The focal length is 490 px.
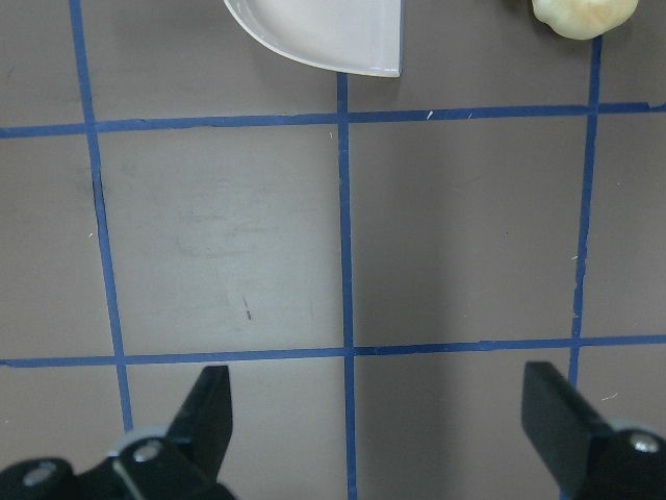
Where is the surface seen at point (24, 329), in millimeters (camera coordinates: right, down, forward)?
(-327, 84, 501)

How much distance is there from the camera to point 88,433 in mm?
527

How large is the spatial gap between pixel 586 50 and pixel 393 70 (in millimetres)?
181

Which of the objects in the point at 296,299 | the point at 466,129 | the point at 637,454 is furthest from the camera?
the point at 296,299

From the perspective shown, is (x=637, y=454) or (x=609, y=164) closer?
(x=637, y=454)

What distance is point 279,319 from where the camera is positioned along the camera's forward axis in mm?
502

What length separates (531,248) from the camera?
48.9 cm

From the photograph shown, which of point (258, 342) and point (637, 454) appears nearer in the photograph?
point (637, 454)

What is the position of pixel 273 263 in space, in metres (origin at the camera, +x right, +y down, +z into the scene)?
(-0.068, 0.014, 0.490)

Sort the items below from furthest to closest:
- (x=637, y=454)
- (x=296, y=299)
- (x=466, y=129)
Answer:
(x=296, y=299)
(x=466, y=129)
(x=637, y=454)

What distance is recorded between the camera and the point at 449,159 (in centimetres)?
47.1

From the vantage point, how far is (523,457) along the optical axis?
539mm

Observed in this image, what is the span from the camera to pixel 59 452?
53.1 cm

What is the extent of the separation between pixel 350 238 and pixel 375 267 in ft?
0.129

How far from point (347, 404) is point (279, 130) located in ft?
0.962

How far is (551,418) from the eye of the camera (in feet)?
0.401

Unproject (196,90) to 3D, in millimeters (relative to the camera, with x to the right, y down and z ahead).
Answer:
(-135, -148, 454)

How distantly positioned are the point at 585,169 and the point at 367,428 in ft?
1.143

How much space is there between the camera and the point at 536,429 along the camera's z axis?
0.131 m

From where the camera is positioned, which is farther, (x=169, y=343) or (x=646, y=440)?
(x=169, y=343)

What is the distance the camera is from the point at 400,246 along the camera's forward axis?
487 mm

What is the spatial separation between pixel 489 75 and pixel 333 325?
28.7cm

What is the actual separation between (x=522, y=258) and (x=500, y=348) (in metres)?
0.098
